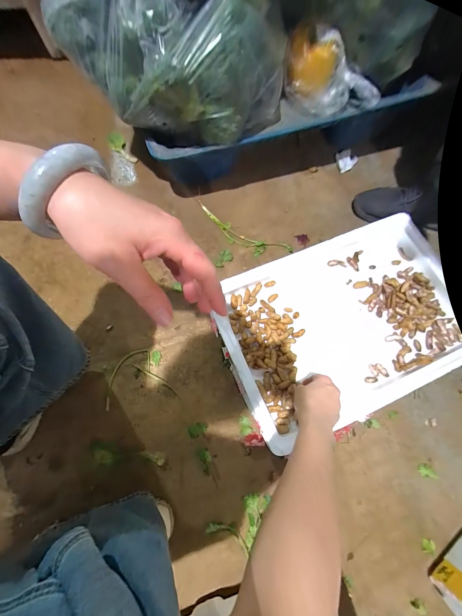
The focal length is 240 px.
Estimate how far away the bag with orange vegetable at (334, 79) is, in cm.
53.4
